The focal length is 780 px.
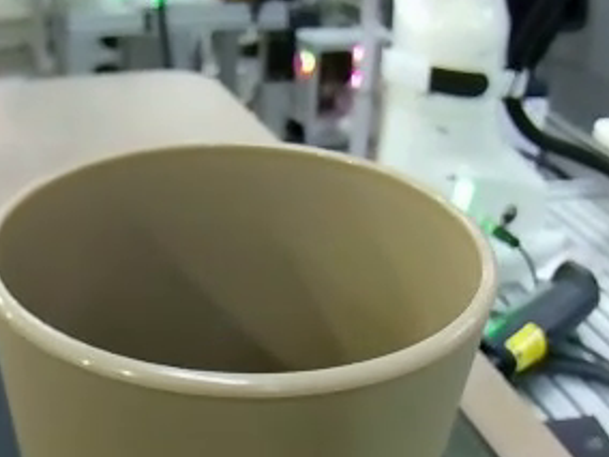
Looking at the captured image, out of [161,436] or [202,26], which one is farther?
[202,26]

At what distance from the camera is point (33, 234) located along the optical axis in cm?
13.7

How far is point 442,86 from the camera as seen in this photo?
2.269ft

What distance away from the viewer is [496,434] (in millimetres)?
326

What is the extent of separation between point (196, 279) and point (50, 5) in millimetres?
2153

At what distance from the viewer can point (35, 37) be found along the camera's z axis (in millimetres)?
3118

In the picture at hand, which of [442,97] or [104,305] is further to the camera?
[442,97]

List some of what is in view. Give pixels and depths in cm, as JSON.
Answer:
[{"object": "tan cup", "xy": [234, 434], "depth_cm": 9.3}]

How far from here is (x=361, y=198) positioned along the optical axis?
158mm

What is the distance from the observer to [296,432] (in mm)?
94

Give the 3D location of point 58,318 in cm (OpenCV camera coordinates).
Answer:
(-4.8, 1.8, 14.9)

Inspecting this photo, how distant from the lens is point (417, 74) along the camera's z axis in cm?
69.8

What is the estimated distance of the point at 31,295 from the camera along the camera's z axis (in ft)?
0.45

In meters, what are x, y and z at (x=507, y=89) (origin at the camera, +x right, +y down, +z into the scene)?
(0.193, -0.132, 0.719)

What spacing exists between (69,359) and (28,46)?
130.87 inches

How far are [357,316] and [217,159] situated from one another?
0.146 ft

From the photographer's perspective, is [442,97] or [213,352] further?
[442,97]

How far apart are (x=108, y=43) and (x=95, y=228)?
203.2 centimetres
